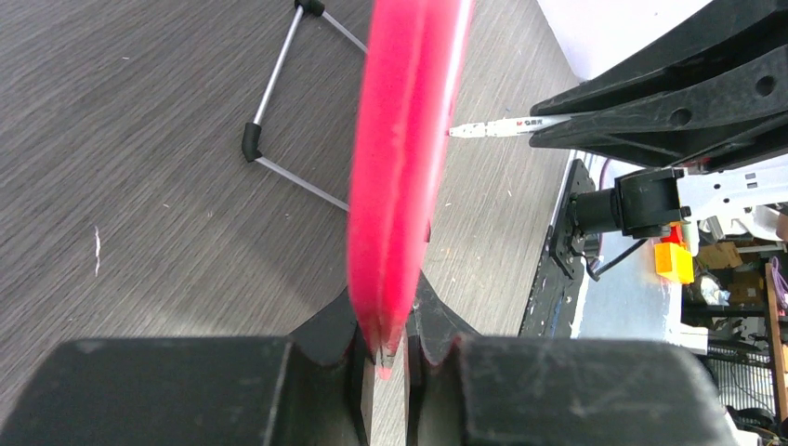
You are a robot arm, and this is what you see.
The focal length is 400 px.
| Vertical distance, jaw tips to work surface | 14.6 cm |
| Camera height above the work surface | 25.9 cm |
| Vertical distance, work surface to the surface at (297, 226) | 0.0 cm |
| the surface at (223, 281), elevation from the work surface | 0.0 cm |
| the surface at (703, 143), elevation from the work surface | 22.5 cm |
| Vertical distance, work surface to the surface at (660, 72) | 21.7 cm |
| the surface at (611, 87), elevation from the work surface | 19.4 cm |
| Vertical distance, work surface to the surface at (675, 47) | 22.5 cm |
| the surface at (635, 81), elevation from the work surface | 20.6 cm |
